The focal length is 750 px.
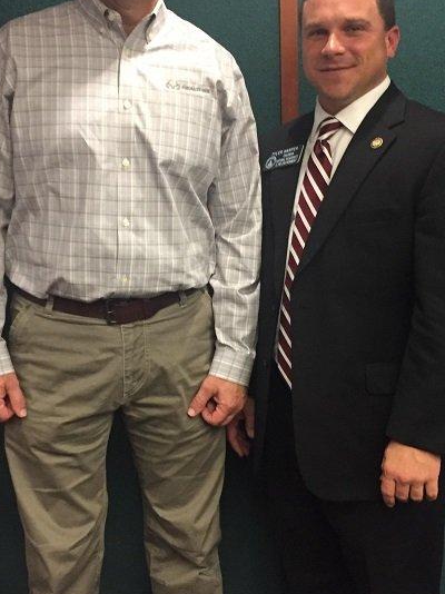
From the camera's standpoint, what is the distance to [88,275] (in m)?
1.47

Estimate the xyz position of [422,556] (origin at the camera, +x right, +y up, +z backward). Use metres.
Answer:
(0.40, -0.52, -1.50)

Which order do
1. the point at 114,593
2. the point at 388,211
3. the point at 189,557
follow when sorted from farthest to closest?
the point at 114,593 > the point at 189,557 > the point at 388,211

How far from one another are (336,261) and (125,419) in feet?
1.91

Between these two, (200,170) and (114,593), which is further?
(114,593)

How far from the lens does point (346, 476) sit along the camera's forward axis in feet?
4.81

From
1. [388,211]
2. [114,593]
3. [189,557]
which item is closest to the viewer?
[388,211]

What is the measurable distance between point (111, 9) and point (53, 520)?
1.06 meters

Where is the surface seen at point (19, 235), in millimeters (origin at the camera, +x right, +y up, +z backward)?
(-414, 126, -1515)

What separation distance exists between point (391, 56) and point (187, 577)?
120 centimetres

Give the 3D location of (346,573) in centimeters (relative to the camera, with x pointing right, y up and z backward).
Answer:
(28, -63, -171)

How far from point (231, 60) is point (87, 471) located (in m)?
0.93

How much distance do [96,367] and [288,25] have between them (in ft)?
3.02

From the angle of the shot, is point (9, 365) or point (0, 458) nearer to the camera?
point (9, 365)

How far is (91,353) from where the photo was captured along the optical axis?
59.4 inches

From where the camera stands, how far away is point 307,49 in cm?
149

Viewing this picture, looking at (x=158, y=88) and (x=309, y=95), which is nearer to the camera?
(x=158, y=88)

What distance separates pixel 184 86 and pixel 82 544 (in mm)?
978

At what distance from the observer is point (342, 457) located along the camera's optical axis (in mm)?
1461

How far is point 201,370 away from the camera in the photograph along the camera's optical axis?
1.60 metres

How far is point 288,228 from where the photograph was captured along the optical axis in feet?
5.10

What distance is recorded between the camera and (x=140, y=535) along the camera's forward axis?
1960 mm

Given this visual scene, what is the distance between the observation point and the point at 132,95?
147 centimetres
